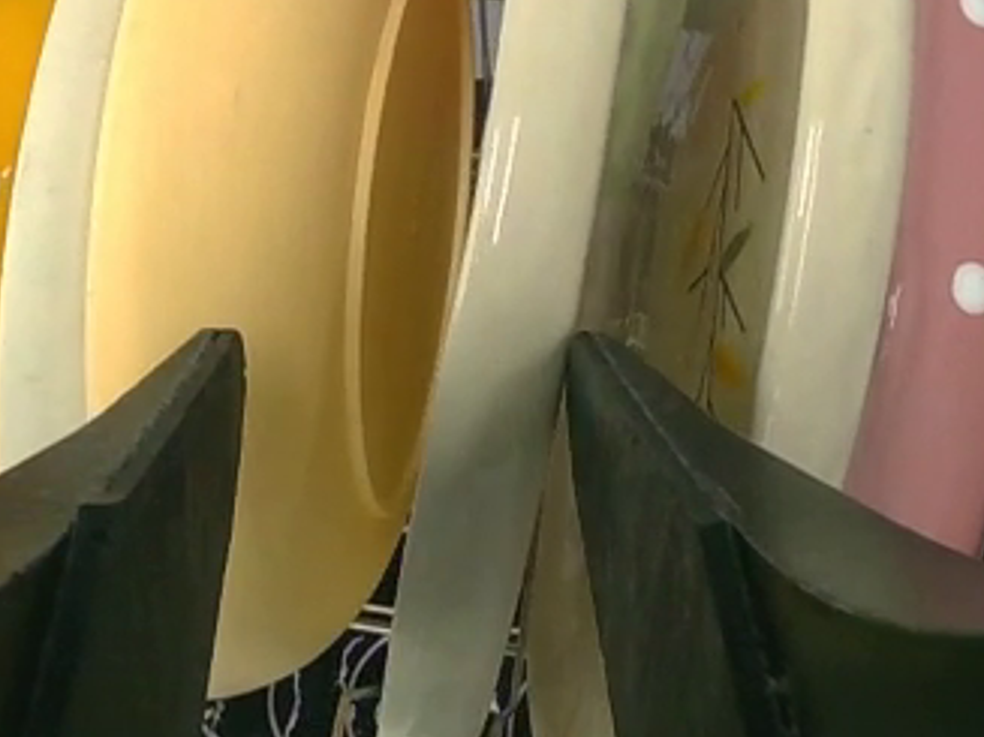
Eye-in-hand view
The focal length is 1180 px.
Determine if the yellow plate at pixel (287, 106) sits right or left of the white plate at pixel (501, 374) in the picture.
Left
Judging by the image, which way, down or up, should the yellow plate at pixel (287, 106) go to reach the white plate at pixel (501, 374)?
Down
